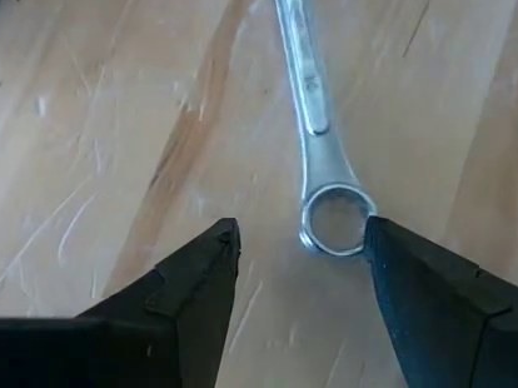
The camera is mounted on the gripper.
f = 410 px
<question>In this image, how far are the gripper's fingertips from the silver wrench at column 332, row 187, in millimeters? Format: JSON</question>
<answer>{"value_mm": 17}</answer>
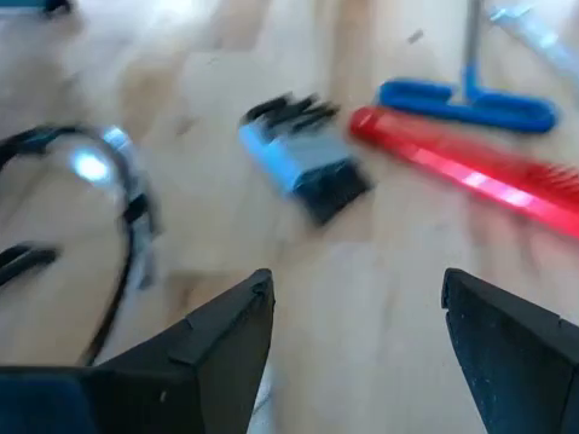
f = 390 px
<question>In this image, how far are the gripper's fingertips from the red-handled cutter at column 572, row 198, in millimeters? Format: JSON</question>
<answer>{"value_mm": 119}</answer>
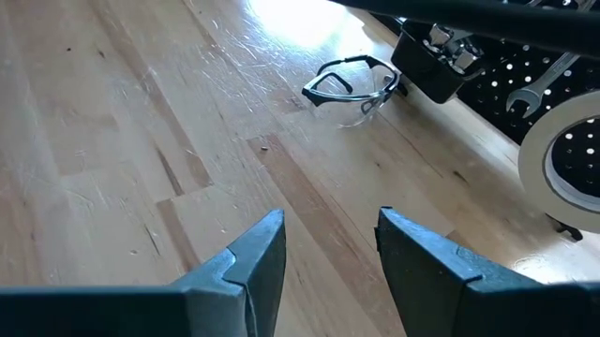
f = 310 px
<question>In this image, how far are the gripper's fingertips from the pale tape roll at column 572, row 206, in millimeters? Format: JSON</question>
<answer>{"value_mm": 257}</answer>
